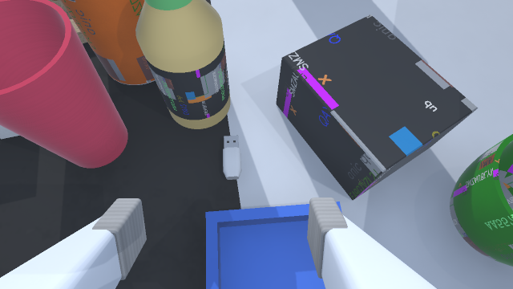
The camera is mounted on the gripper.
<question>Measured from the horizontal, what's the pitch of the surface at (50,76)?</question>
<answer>About 84 deg.</answer>
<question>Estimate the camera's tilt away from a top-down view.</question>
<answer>About 27 deg.</answer>
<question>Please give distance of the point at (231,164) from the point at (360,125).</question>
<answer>About 0.099 metres.</answer>
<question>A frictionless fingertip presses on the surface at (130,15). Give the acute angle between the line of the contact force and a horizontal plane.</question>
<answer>About 0 deg.</answer>
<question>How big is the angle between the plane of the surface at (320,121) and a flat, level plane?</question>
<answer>About 90 deg.</answer>
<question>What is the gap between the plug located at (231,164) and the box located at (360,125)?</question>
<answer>About 0.047 metres.</answer>
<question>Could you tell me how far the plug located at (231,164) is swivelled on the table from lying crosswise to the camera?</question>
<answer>About 86 deg.</answer>
